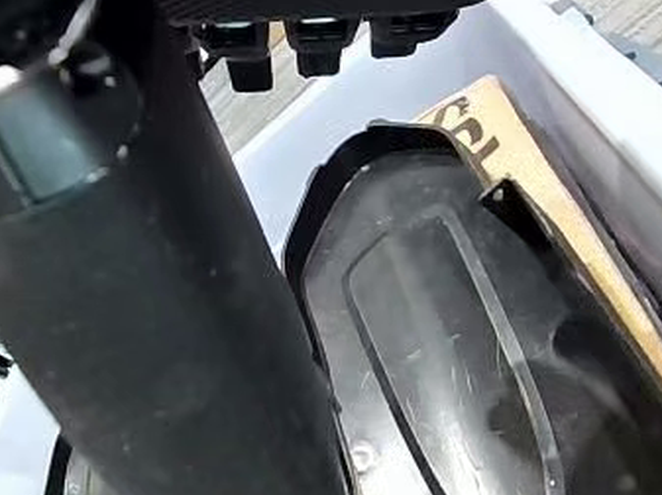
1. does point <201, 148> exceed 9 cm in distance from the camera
nope
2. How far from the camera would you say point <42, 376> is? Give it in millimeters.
67 mm
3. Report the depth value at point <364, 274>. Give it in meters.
0.316 m
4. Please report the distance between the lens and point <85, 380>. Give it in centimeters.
6.7 cm
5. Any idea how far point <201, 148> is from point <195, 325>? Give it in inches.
0.8 in
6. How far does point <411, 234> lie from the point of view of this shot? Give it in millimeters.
308 mm
